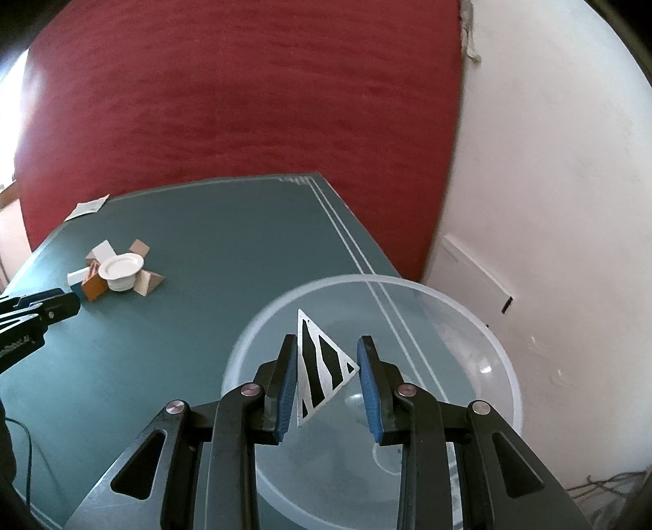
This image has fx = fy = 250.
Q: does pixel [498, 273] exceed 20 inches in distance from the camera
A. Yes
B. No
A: A.
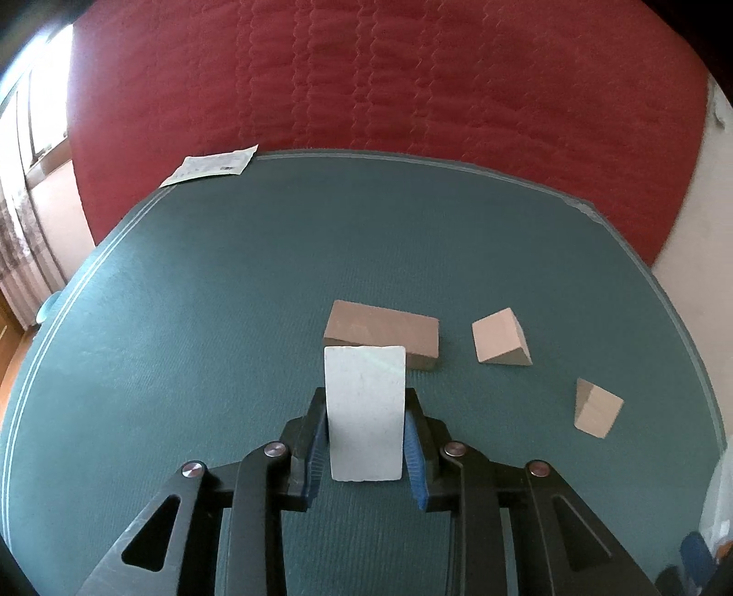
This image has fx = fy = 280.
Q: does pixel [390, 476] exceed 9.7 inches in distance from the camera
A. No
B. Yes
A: A.
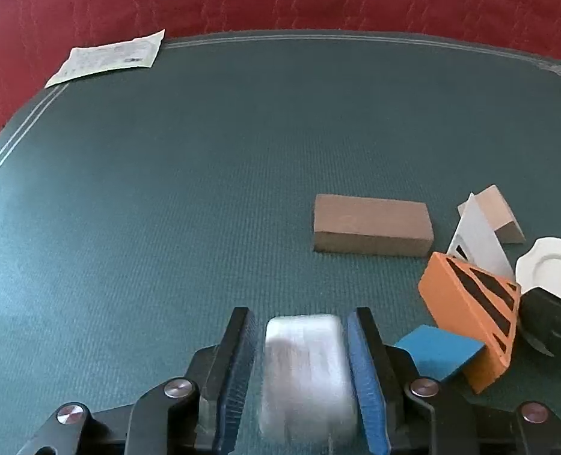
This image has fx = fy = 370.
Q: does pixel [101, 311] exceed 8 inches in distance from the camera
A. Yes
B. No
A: B.
